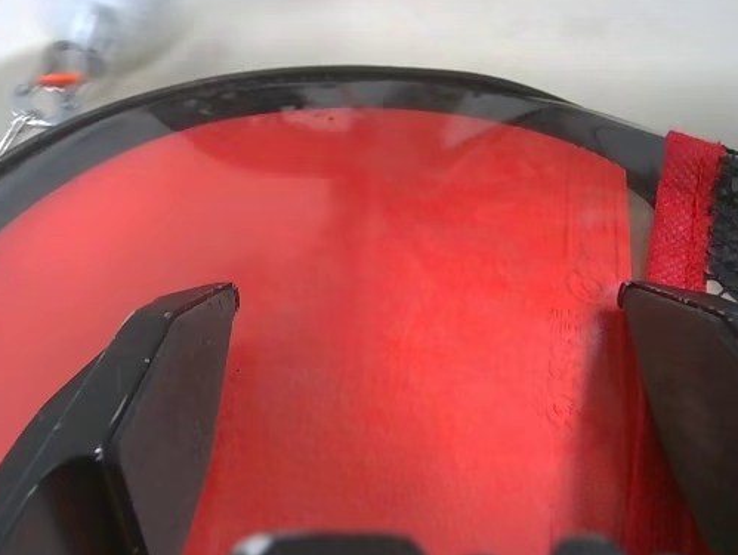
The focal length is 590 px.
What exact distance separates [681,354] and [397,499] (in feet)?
0.155

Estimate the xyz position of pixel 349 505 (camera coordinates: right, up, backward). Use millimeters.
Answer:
(-3, -35, -91)

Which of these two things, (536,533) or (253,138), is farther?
(253,138)

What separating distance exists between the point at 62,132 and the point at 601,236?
12.9cm

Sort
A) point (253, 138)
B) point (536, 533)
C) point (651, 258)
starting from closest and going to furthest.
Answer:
point (536, 533) → point (651, 258) → point (253, 138)

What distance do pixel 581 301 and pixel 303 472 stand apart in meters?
0.058

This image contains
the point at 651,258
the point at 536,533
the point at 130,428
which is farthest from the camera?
the point at 651,258

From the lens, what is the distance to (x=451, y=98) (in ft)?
0.482

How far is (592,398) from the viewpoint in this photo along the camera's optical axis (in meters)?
0.097

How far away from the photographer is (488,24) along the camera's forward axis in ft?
0.677

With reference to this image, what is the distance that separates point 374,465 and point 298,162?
7.2cm

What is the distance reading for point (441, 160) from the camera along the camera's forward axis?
13.4 cm

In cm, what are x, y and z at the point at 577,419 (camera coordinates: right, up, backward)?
(3.4, -2.3, -9.5)

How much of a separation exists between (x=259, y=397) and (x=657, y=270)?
0.077m

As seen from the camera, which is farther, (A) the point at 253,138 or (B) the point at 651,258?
(A) the point at 253,138

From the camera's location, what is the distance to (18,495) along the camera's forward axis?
2.19 inches

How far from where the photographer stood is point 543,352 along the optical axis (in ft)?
0.338

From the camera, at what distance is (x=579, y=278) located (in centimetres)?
11.1

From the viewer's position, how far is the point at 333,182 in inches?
5.17

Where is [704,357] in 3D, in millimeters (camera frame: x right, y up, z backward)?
(44, -11, -76)

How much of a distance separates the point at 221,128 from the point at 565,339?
0.312 ft

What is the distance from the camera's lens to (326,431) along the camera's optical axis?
98mm

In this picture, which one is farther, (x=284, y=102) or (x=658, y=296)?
(x=284, y=102)
